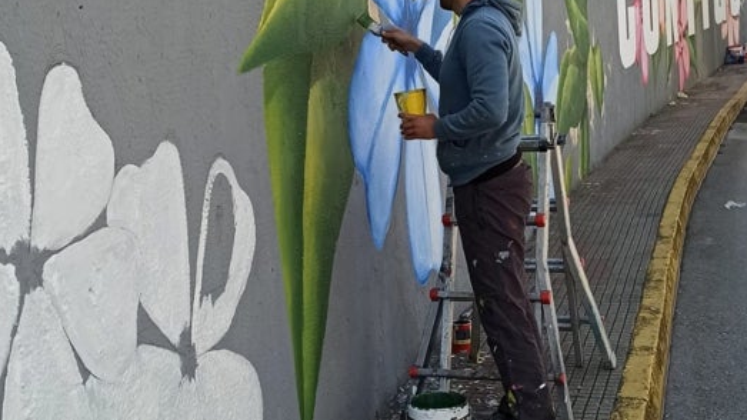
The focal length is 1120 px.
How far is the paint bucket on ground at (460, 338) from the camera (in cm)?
525.8
